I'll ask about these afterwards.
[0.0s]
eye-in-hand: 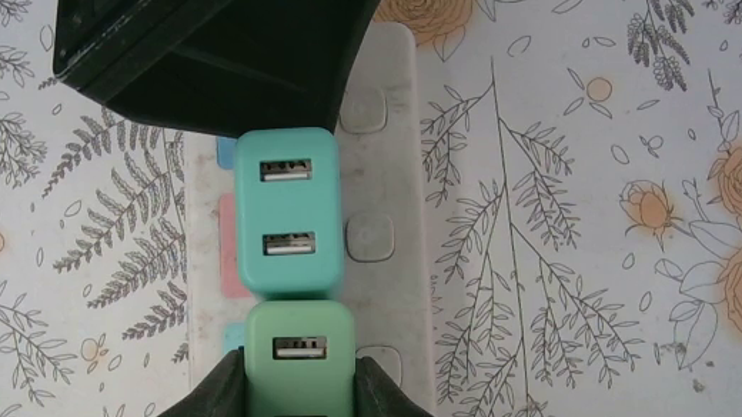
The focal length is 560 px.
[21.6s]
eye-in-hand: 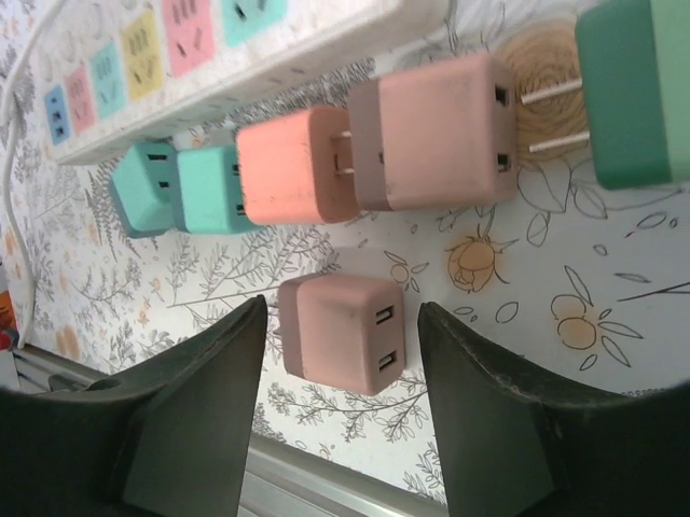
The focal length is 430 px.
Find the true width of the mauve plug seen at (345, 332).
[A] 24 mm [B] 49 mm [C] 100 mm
[B] 49 mm
